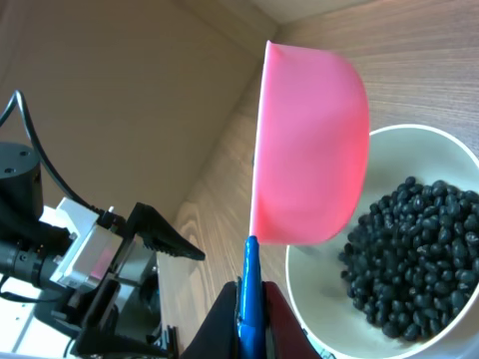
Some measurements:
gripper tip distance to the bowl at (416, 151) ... 8.0 inches
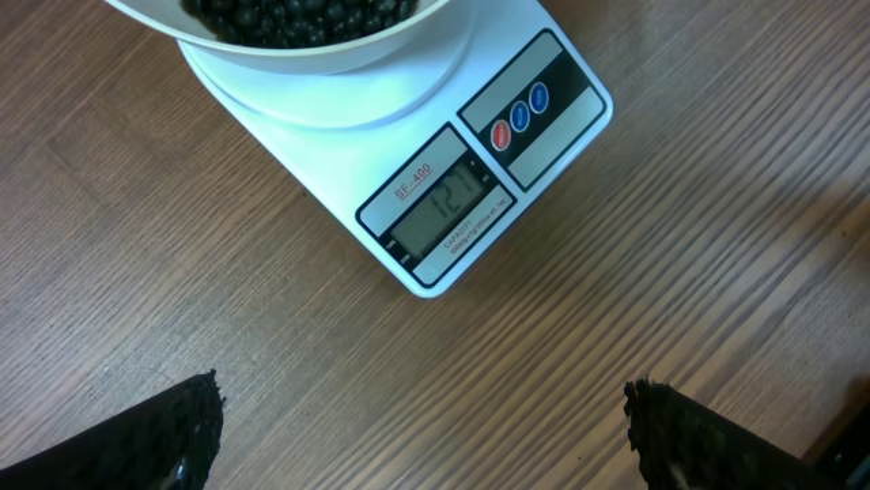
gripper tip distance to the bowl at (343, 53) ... 4.3 inches
